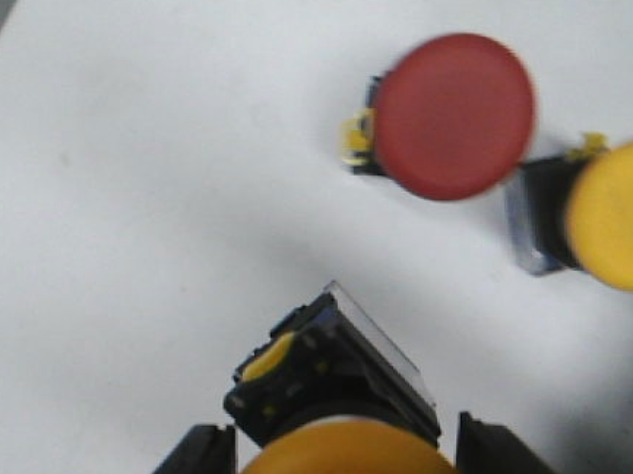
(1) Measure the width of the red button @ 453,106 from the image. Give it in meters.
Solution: about 0.037 meters
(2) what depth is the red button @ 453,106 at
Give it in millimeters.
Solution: about 165 millimeters
